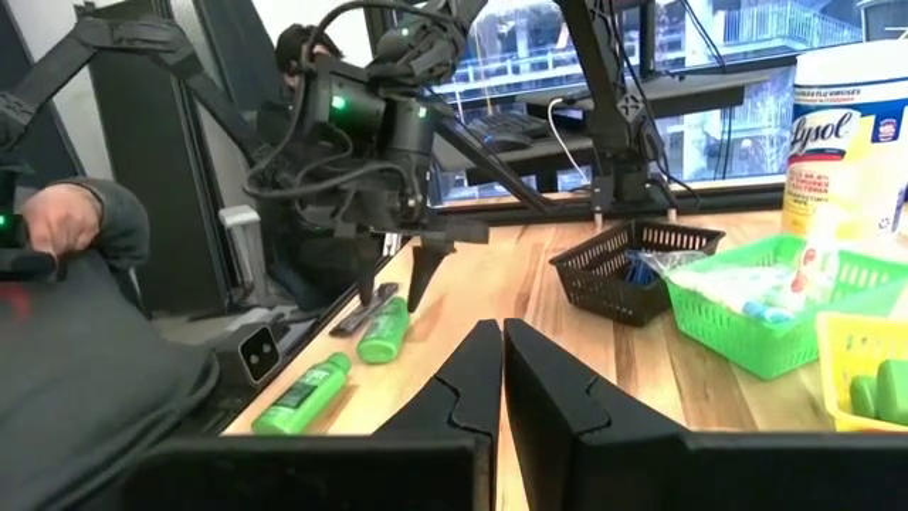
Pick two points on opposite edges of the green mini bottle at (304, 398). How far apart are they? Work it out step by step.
Actual span ~ 3.1 cm
Endpoints: (292, 386), (318, 413)
Span in pixels = sqrt((318 - 292)**2 + (413 - 386)**2) = 37 px
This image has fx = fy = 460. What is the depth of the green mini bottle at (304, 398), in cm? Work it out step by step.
Distance = focal length * actual span / span in pixels = 460 * 3.1 / 37 = 38.5 cm
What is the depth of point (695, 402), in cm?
33.7
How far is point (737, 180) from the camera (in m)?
0.79
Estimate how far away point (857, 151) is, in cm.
46.9
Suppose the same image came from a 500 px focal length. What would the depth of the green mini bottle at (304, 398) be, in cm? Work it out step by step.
Distance = focal length * actual span / span in pixels = 500 * 3.1 / 37 = 41.9 cm
